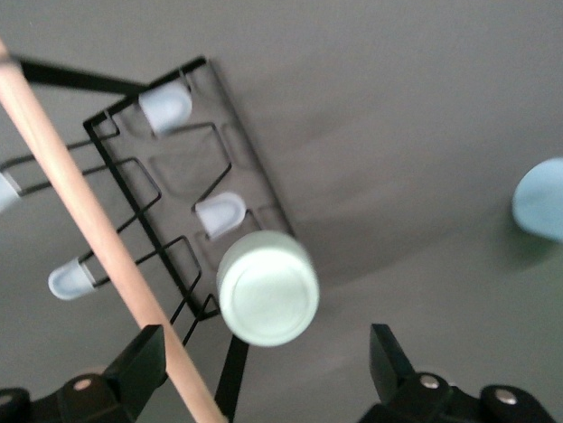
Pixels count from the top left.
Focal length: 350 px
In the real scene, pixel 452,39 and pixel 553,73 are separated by 101 mm, point to point.
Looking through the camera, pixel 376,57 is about 317 mm away.
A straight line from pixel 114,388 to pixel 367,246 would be 285 mm long.
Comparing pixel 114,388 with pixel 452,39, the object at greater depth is pixel 452,39.
